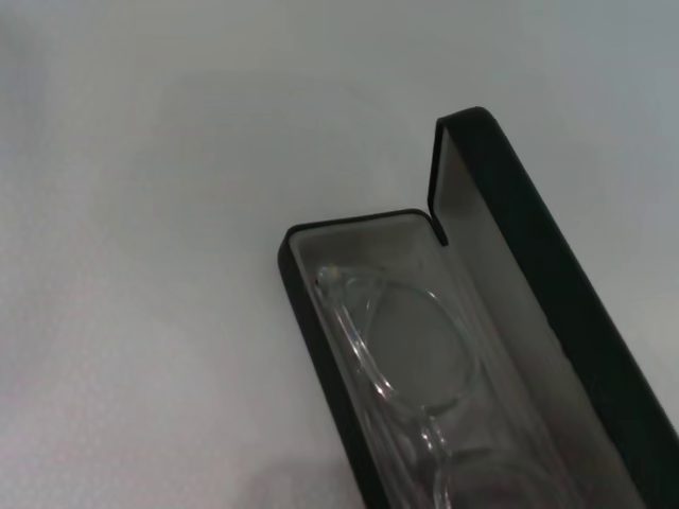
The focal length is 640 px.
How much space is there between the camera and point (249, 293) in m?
0.212

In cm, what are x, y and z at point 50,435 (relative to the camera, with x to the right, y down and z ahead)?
(-7.8, 4.8, 17.2)

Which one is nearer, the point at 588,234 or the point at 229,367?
the point at 229,367

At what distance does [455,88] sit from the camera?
0.986 ft

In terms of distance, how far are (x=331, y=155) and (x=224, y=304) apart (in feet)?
0.261

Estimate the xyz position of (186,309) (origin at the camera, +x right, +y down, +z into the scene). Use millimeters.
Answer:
(-50, 17, 202)

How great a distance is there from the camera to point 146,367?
0.620ft

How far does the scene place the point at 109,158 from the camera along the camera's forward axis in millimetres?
217

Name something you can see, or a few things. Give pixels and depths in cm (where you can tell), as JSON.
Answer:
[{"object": "glasses", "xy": [399, 344]}, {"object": "case", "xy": [318, 339], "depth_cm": 20.4}]

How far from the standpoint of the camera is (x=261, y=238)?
223 millimetres

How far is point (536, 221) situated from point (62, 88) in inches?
6.48

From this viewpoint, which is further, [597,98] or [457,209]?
[597,98]

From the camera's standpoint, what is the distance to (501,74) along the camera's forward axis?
0.318 metres

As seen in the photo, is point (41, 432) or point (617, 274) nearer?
point (41, 432)

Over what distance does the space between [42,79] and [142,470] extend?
0.137 m

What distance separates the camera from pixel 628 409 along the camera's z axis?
16.3cm

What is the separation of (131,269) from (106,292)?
0.034ft

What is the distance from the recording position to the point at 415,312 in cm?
21.9
